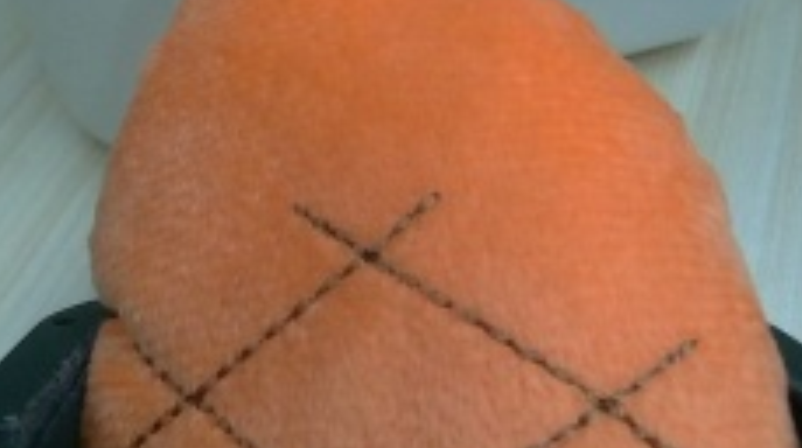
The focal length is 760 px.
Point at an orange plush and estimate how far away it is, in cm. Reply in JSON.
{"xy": [411, 386], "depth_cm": 6.3}
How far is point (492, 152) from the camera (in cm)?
6.7
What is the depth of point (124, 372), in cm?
7.3
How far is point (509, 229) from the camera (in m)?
0.07
